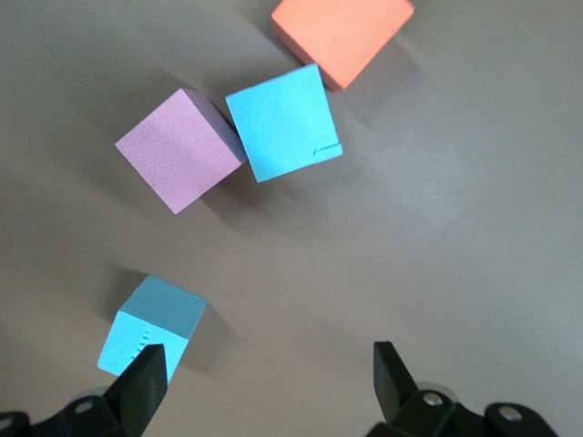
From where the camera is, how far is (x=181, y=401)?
1.202ft

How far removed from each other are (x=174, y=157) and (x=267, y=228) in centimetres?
10.8

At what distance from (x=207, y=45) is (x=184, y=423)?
37.2cm

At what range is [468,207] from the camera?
0.306 metres

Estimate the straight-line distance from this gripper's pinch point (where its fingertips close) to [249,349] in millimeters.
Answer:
199

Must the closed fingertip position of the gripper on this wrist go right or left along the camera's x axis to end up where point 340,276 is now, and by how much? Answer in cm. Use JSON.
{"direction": "right", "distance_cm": 5.4}

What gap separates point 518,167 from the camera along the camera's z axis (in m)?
0.296

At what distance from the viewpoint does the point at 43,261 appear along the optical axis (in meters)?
0.318

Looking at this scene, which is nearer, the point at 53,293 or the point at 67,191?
the point at 67,191

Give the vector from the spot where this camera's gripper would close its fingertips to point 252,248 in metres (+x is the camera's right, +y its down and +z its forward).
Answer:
(-0.026, -0.035, 0.152)

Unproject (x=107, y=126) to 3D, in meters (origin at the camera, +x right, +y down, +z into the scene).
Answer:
(-0.151, -0.076, 0.284)

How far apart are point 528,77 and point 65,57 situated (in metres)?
0.362

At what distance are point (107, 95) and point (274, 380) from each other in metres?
0.303

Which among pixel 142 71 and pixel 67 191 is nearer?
pixel 142 71

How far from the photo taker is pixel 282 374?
1.170ft

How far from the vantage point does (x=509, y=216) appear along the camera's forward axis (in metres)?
0.309

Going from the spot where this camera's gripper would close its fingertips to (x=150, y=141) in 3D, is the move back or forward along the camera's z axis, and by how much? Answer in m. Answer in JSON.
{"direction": "forward", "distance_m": 0.064}

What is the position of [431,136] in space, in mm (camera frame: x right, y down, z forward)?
(113, -69, 288)

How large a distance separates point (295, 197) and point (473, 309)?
20.4cm

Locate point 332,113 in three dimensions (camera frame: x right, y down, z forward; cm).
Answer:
(3.2, -8.6, 28.2)

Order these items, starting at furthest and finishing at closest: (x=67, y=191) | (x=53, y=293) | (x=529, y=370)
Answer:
1. (x=529, y=370)
2. (x=53, y=293)
3. (x=67, y=191)

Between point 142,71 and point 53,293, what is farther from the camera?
point 53,293

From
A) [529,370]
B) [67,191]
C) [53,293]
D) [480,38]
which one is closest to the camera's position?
[480,38]

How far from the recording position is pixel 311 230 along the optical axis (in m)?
0.311

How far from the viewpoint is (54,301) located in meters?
0.331

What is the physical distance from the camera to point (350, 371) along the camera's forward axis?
0.356 m

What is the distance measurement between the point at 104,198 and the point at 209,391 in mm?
219
